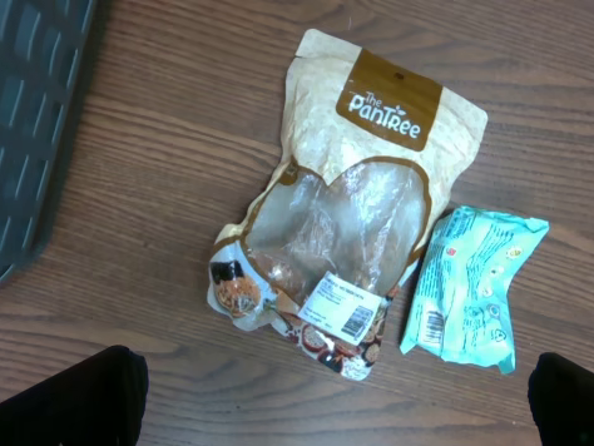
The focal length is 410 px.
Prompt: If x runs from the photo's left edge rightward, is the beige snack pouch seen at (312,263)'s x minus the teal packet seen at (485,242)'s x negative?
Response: yes

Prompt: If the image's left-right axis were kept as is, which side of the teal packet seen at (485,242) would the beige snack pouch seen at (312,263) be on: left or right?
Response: left

